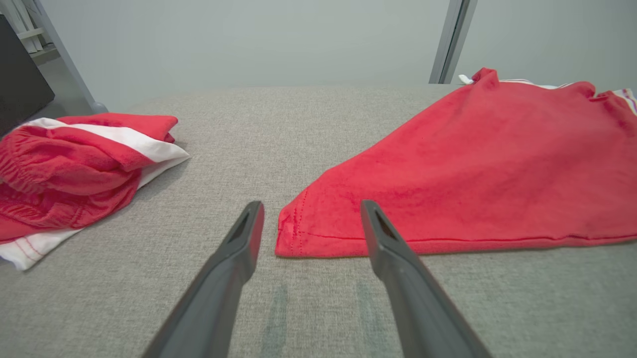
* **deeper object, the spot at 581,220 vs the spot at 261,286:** The spot at 581,220
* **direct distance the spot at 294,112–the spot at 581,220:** 28.3 centimeters
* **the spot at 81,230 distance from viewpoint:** 17.7 centimeters
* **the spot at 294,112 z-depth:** 30.1 centimeters
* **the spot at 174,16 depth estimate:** 55.6 centimeters
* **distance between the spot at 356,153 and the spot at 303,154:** 4.9 centimeters
